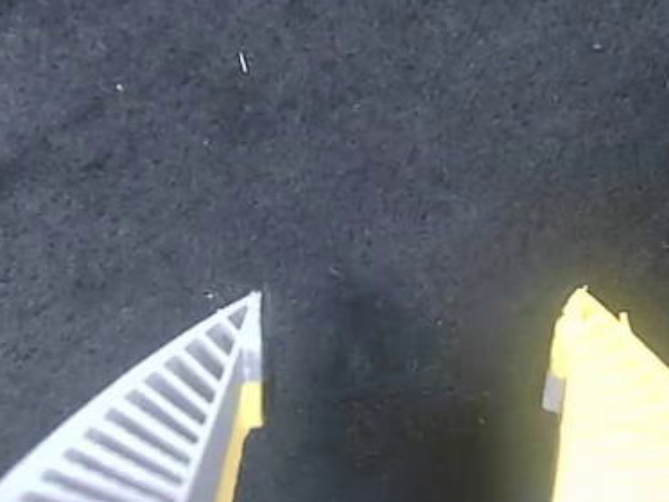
<question>What's the camera's distance to pixel [130, 474]?</question>
<answer>About 9 centimeters</answer>
<question>Need depth of pixel [542, 2] from the camera.</question>
<answer>About 14 centimeters</answer>
<question>Which is nearer in depth, pixel [149, 368] or pixel [277, 303]?</question>
<answer>Pixel [149, 368]</answer>
<question>Seen from the camera, which is farther off, pixel [42, 214] or pixel [208, 493]?</question>
<answer>Pixel [42, 214]</answer>
<question>Range to pixel [436, 441]?</question>
<answer>About 15 centimeters</answer>
